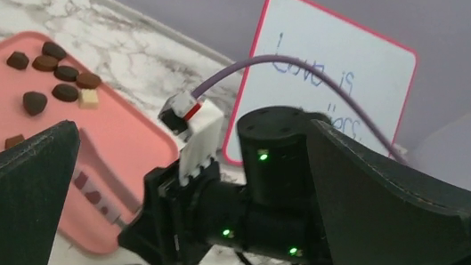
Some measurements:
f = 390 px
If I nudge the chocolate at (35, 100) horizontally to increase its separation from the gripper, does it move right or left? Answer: left
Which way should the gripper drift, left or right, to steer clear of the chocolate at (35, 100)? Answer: right
